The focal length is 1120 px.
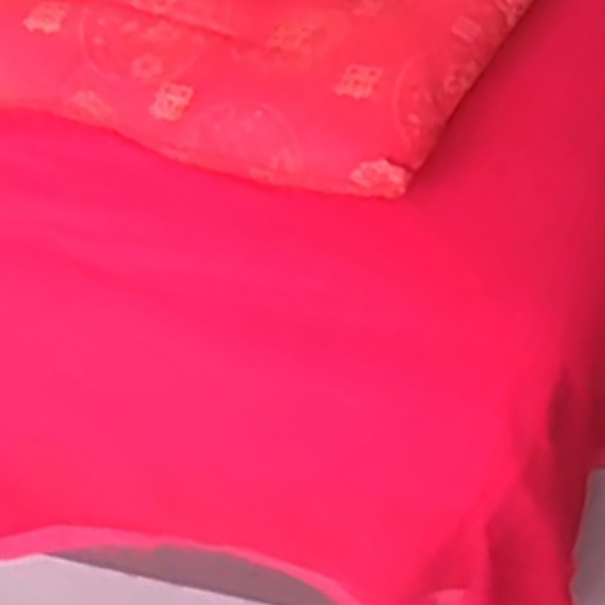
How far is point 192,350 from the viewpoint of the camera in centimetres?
97.4

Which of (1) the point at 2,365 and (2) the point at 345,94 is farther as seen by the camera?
(1) the point at 2,365

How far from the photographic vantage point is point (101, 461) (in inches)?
40.82

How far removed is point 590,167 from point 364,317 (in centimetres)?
27.9

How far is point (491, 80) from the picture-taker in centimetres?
97.6

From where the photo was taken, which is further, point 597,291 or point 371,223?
point 597,291

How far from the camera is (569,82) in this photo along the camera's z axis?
102.8 centimetres

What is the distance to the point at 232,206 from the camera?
0.947 meters

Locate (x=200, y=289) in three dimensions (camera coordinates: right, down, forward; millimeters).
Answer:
(-84, -10, 951)

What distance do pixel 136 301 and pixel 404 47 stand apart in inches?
12.17

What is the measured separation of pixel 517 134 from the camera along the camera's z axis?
993 millimetres

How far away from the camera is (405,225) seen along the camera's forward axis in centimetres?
91.6

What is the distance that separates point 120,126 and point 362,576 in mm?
453

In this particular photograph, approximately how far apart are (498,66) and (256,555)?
1.631 ft

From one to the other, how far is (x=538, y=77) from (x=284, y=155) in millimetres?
260

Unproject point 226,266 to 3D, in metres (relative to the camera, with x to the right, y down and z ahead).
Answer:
(-0.061, -0.029, 0.942)

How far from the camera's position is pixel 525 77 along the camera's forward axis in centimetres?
99.5

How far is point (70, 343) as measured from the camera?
99.0 centimetres

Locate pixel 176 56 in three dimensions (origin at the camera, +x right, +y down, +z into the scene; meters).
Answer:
(-0.107, -0.212, 0.995)

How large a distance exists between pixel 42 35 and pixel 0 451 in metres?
0.375
